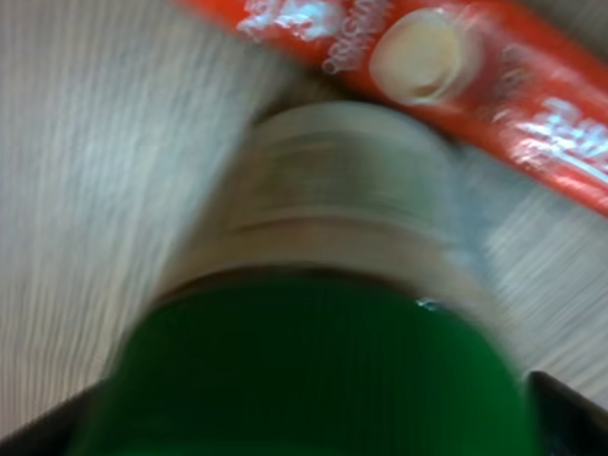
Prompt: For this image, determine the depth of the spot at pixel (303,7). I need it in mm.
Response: ~91 mm

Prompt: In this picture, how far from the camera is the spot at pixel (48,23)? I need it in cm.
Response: ~11.3 cm

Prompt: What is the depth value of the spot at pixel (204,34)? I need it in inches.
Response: ~4.3 in

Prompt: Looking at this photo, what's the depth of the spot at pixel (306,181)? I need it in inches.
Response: ~3.3 in

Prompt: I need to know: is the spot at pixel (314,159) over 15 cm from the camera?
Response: no

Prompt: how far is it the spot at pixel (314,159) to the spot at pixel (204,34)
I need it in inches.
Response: ~1.7 in

